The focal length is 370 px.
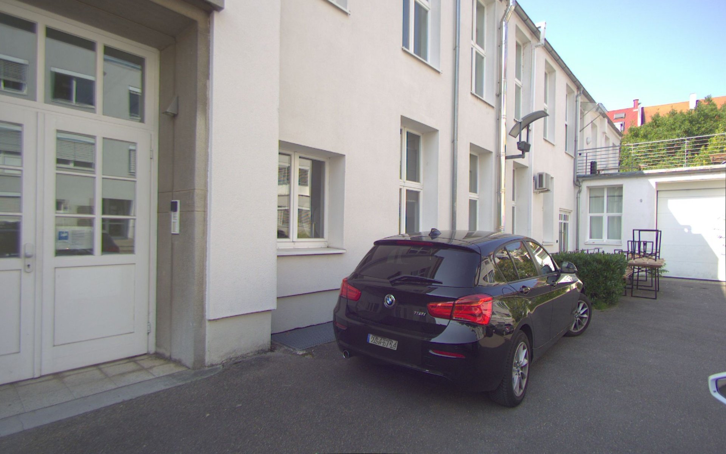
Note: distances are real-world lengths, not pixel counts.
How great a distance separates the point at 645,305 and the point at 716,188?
10.6 meters

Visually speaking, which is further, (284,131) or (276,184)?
(284,131)

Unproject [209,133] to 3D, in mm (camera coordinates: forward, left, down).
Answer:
(3683, 1547, -914)

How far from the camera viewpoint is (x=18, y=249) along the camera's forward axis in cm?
327

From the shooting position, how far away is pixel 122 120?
3.87 metres

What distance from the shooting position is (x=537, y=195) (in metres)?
13.1

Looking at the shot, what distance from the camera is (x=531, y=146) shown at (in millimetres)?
12614

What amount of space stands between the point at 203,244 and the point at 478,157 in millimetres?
8337

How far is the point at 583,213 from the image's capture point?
651 inches

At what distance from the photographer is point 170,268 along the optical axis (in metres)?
3.82

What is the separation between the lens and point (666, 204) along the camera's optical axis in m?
15.0

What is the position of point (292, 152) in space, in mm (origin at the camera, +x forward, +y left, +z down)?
(5669, 1108, -1133)

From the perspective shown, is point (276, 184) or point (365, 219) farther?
point (365, 219)

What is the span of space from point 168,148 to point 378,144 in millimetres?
3518

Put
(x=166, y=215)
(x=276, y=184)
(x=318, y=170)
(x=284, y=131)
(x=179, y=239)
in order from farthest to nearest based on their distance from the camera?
1. (x=318, y=170)
2. (x=284, y=131)
3. (x=276, y=184)
4. (x=166, y=215)
5. (x=179, y=239)

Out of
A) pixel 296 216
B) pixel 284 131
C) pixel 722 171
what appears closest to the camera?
pixel 284 131

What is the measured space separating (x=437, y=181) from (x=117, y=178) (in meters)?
5.87

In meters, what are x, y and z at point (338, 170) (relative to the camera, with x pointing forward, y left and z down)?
(6.00, 0.44, -0.92)

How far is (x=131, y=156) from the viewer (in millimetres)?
3916

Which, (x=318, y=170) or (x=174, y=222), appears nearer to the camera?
(x=174, y=222)

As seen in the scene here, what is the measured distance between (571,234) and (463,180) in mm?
10369

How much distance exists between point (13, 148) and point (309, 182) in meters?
4.76

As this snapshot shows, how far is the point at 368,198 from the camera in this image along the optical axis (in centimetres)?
637
